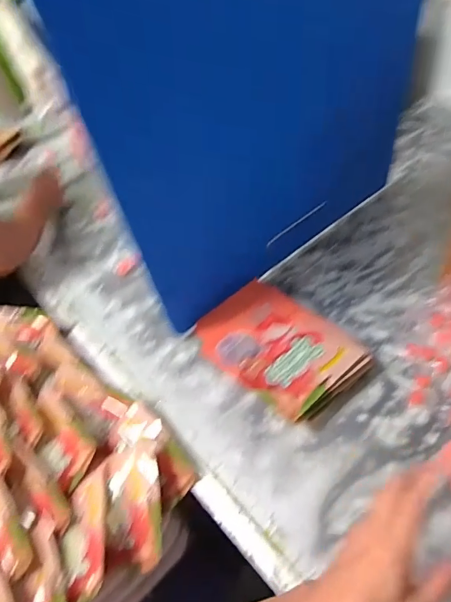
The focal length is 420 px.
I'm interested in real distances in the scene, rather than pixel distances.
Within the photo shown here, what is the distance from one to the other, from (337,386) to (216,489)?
0.720 feet

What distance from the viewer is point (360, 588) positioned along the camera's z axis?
0.893 feet

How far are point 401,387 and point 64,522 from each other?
508 millimetres

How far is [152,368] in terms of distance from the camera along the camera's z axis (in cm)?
72.2

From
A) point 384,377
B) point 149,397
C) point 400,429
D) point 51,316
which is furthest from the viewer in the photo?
point 51,316

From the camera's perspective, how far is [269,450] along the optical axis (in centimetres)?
56.7

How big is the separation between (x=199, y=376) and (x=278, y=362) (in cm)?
13.8

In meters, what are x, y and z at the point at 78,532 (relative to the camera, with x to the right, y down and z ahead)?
(-0.189, 0.306, 0.548)

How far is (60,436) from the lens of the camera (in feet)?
2.09

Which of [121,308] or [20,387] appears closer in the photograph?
[20,387]

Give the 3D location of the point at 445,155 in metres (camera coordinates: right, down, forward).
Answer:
(0.545, -0.352, 0.993)

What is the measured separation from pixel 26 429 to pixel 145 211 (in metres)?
0.37

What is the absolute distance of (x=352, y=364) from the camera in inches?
22.97

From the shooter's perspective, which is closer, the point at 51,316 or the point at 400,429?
the point at 400,429

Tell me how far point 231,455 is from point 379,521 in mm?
308

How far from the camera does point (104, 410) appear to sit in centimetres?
65.8

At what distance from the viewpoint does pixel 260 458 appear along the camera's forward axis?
564mm

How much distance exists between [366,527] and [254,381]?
1.103 feet

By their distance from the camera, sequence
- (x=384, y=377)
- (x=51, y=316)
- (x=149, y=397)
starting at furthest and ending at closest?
(x=51, y=316), (x=149, y=397), (x=384, y=377)

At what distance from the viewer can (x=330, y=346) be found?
24.20 inches

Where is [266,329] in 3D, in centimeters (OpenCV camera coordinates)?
(7.4, 5.2, 69.4)

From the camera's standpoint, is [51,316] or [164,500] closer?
[164,500]

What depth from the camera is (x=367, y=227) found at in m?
0.86
